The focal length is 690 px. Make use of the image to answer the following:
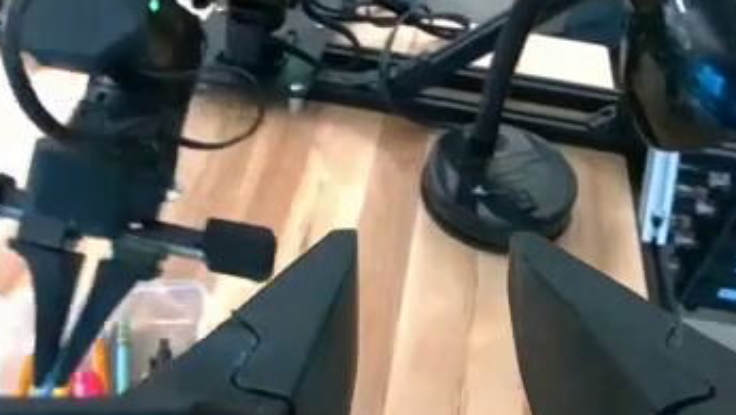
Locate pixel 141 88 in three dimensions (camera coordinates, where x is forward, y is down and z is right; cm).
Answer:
(34.9, -6.1, -11.5)

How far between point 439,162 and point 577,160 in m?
0.14

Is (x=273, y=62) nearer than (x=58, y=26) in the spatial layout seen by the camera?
No

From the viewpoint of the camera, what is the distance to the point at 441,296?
512 millimetres

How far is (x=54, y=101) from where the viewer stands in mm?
623

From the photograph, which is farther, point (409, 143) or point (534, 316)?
point (409, 143)

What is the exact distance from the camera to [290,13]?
685mm

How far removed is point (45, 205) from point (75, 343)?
8.1 centimetres

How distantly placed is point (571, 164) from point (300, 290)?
57.5cm

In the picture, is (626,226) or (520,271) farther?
(626,226)

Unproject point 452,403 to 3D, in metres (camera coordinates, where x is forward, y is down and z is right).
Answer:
(0.455, 0.125, 0.054)

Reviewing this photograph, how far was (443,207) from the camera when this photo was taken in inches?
21.95

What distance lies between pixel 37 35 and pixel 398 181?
0.34 m

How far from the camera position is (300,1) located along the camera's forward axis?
0.64 meters

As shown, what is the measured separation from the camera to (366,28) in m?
0.73

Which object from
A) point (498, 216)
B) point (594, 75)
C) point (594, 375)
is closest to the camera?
point (594, 375)

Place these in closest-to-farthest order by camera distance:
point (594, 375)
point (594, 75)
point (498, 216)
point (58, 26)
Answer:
point (594, 375) → point (58, 26) → point (498, 216) → point (594, 75)

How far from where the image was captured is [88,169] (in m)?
0.32

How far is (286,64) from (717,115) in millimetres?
396

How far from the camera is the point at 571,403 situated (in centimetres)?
8.4

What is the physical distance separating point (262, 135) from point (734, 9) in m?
0.39

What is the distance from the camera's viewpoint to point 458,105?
0.66m

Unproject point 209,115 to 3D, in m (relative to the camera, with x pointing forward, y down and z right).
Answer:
(0.626, -0.084, -0.144)
